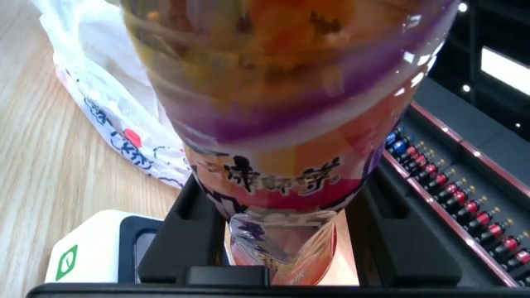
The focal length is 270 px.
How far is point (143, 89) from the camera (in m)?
0.432
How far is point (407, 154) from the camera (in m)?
1.876
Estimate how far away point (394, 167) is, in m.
1.873
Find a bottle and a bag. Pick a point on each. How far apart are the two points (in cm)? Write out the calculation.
Bottle: at (495, 230), depth ≈ 146.9 cm
Bag: at (102, 75), depth ≈ 27.5 cm
Difference across the image ≈ 151.0 cm
Depth difference = 146.9 - 27.5 = 119.4 cm
Straight-line distance = √(difference across the image² + depth difference²) = √(151.0² + 119.4²) = 192.5 cm
